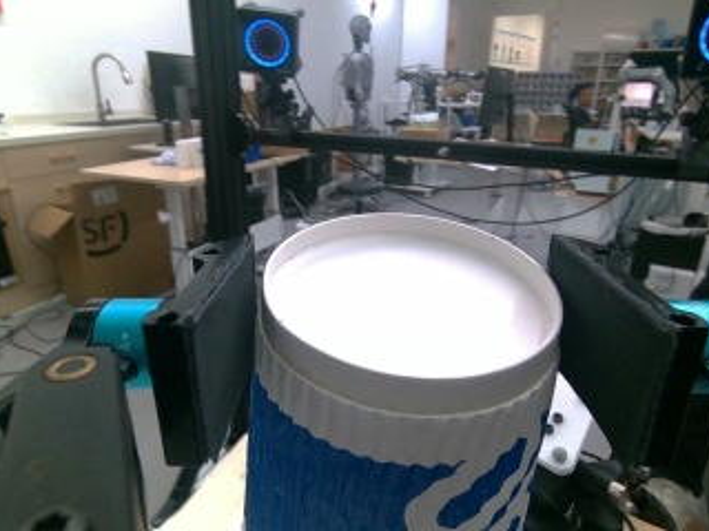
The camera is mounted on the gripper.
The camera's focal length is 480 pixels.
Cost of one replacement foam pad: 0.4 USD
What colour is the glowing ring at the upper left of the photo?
The glowing ring is blue.
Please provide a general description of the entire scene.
A cylindrical container with a pale top is positioned between two black gripper jaws in the foreground. Behind it is a cluttered indoor workspace with a dark metal frame, desks, cables and various pieces of equipment. A counter with a sink and a cardboard box are visible on the left.
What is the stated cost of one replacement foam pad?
The stated cost of one replacement foam pad is 0.4 USD.
In this image, which is closer: the point seen at <404, 332> or the point at <408, 151>?
Of the point at <408, 151> and the point seen at <404, 332>, the one nearer the lens is the point seen at <404, 332>.
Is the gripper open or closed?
The gripper is open, with its jaws spread to either side of a cylindrical container.
